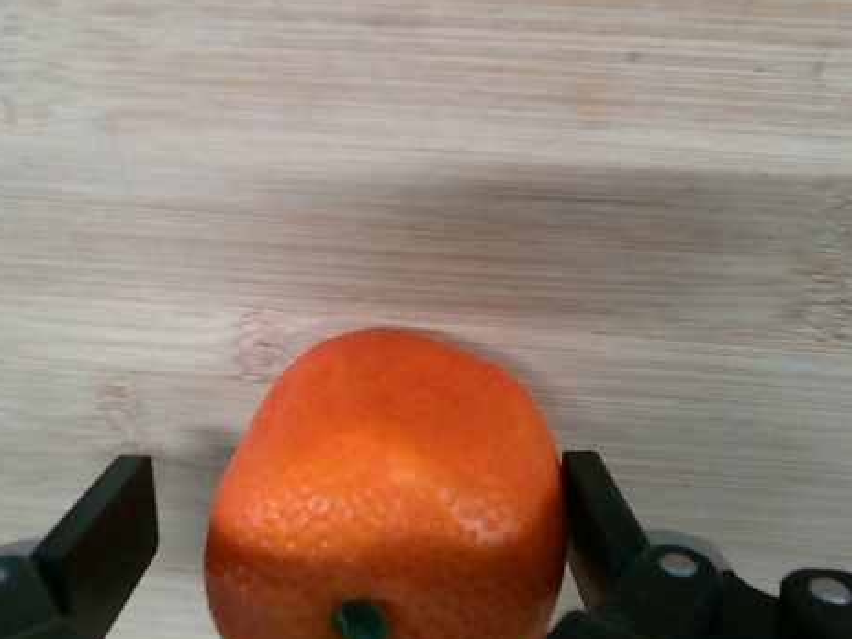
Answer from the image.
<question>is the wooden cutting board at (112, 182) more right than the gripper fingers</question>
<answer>no</answer>
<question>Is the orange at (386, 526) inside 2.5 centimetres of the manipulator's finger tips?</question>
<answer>no</answer>
